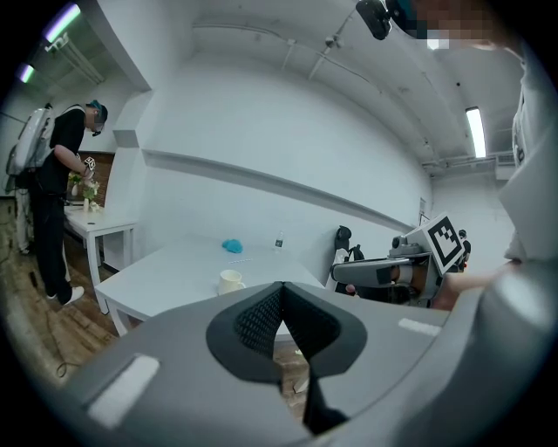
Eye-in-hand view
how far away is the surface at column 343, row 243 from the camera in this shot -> 158.3 cm
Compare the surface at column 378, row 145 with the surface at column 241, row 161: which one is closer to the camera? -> The surface at column 241, row 161
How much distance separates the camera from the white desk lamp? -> Not visible
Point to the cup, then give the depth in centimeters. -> column 232, row 281, 43.4 cm
